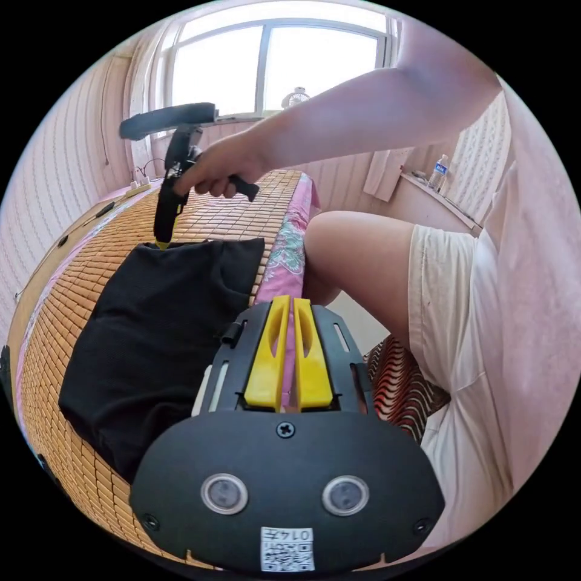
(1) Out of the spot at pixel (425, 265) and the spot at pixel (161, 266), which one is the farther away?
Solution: The spot at pixel (161, 266) is further away.
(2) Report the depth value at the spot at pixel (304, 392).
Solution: It's 6 cm away.
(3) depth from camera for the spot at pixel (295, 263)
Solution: The camera is 41 cm from the spot at pixel (295, 263).
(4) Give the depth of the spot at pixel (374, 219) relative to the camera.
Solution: Approximately 32 cm.
